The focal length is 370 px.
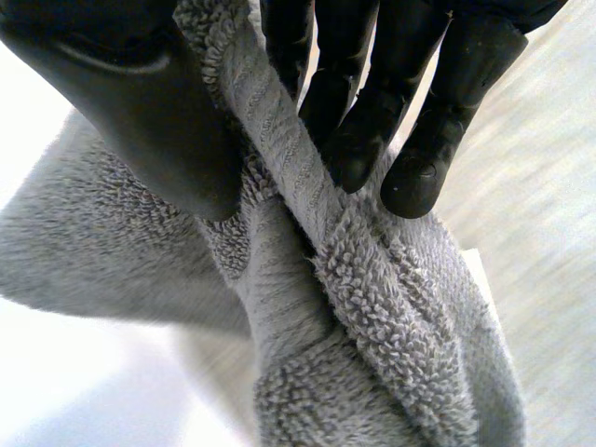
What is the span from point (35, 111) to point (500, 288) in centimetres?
87.7

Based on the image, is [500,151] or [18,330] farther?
[500,151]

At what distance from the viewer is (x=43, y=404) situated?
36.4 centimetres

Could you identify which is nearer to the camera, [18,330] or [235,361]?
[18,330]

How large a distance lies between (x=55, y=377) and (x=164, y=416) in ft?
0.525

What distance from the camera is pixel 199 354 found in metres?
0.635

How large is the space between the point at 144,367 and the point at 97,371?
9.5cm

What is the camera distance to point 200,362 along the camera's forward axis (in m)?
0.629

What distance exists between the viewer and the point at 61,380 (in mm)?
402

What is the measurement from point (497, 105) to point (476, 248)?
242 millimetres

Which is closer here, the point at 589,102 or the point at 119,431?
the point at 119,431

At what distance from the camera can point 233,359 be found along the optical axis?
2.008 ft

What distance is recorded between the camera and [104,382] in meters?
0.454

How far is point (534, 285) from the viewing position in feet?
1.661

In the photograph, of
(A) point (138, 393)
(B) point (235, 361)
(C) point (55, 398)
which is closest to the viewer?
(C) point (55, 398)

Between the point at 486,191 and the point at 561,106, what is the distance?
17.5 cm

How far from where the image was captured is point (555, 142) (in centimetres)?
55.4

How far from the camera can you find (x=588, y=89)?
559mm

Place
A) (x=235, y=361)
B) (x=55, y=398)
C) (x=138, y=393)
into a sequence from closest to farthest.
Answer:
(x=55, y=398)
(x=138, y=393)
(x=235, y=361)

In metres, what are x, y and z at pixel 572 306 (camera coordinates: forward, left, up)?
(0.483, -0.370, -0.115)

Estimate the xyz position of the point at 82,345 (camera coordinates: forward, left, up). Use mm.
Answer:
(468, 273, -162)

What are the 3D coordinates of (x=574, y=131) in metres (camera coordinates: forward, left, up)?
(0.549, -0.423, 0.134)

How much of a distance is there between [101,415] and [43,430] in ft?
0.235
